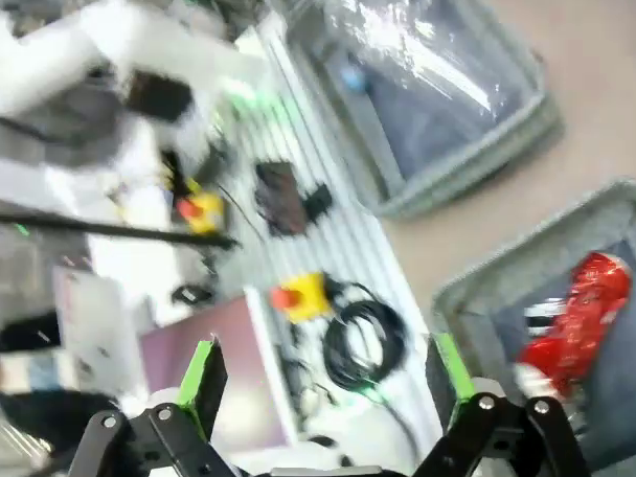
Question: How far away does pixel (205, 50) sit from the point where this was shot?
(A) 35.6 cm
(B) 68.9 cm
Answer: B

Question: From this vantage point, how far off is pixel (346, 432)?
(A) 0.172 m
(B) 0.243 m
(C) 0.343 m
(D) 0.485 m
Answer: D

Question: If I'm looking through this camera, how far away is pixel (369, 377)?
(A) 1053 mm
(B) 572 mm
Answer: B

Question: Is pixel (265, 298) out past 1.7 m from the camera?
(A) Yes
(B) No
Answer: B

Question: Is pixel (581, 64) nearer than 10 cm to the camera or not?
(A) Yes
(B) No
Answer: B

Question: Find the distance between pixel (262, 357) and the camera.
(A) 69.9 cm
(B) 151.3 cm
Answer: A

